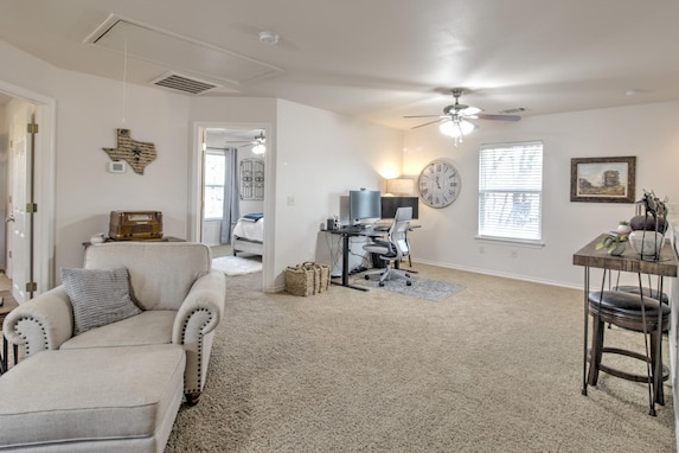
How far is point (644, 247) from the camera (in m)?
2.223
